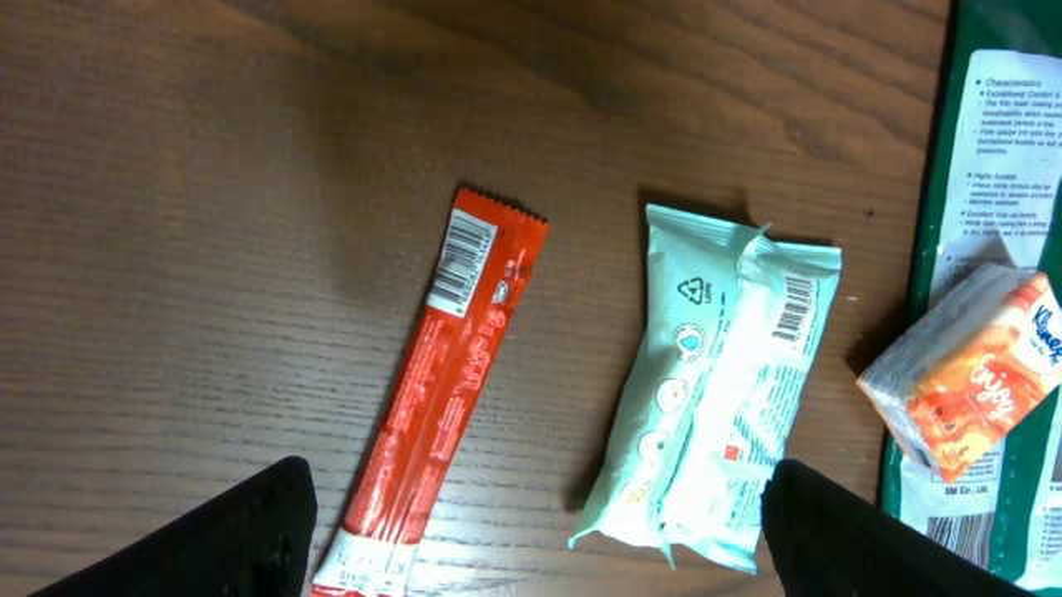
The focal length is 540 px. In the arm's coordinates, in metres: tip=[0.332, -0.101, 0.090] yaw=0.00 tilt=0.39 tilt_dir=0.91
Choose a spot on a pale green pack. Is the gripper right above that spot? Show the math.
Pale green pack: at (742, 289)
Spot straight below the gripper: (465, 357)
Offset right in the image ≈ 0.092 m
Offset up in the image ≈ 0.025 m
Image right, in the arm's axes = (cos(yaw), sin(yaw)) = (cos(0.00), sin(0.00)) = (1.000, 0.000)
Image up, in the arm's axes = (-sin(yaw), cos(yaw)) = (0.000, 1.000)
Move = offset right × image right + offset up × image up = 0.092 × (1.000, 0.000) + 0.025 × (0.000, 1.000) = (0.092, 0.025) m
New position = tip + move = (0.332, -0.101) + (0.092, 0.025) = (0.424, -0.076) m
Distance to move = √(0.092² + 0.025²) = 0.095 m
Lined up (within 0.02 m)? 0.095 ≥ 0.02, so no
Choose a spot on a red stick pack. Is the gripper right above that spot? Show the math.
Red stick pack: at (495, 234)
Spot straight below the gripper: (465, 357)
Offset right in the image ≈ 0.010 m
Offset up in the image ≈ 0.042 m
Image right, in the arm's axes = (cos(yaw), sin(yaw)) = (cos(0.00), sin(0.00)) = (1.000, 0.000)
Image up, in the arm's axes = (-sin(yaw), cos(yaw)) = (0.000, 1.000)
Move = offset right × image right + offset up × image up = 0.010 × (1.000, 0.000) + 0.042 × (0.000, 1.000) = (0.010, 0.042) m
New position = tip + move = (0.332, -0.101) + (0.010, 0.042) = (0.342, -0.059) m
Distance to move = √(0.010² + 0.042²) = 0.043 m
Lined up (within 0.02 m)? 0.043 ≥ 0.02, so no
